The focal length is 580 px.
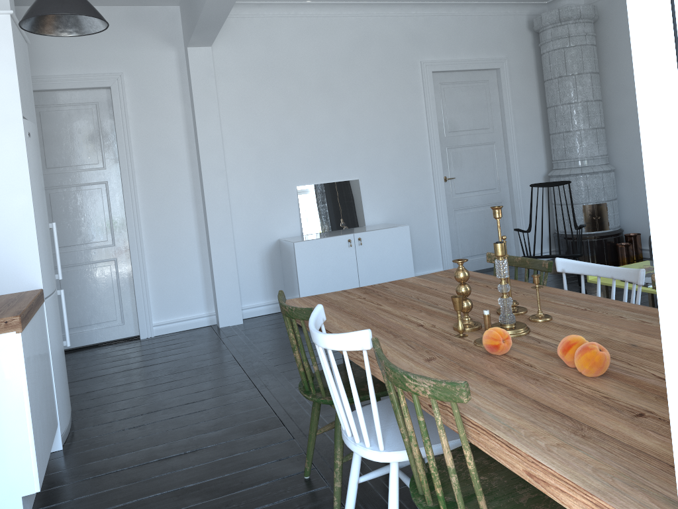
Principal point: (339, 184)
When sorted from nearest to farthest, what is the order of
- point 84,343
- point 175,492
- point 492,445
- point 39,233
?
point 492,445, point 175,492, point 39,233, point 84,343

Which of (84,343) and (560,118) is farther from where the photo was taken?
(560,118)

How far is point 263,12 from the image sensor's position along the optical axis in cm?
591

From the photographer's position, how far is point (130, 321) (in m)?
5.45

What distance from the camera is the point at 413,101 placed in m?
6.50

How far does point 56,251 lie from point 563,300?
3001 millimetres

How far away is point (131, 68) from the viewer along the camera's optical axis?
17.9ft

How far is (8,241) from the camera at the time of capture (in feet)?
10.1

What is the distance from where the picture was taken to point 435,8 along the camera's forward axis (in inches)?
260

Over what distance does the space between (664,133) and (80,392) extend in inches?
171

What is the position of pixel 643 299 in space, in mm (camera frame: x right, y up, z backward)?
(2520, -949, -4819)

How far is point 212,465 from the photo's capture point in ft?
9.11

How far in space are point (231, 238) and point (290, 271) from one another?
648mm

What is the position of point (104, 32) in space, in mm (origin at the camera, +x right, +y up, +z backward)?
(-2168, 1410, -5384)

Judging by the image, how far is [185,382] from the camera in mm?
4032

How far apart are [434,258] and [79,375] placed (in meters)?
3.74

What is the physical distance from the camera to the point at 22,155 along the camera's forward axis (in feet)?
10.2

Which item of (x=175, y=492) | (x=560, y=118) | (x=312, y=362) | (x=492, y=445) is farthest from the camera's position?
(x=560, y=118)

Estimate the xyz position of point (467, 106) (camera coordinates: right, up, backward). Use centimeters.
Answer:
(150, 92, -681)

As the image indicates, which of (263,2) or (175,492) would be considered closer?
(175,492)

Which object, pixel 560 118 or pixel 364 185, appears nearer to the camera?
pixel 364 185

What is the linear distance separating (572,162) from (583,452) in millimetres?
5974

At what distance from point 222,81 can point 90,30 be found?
2873 millimetres
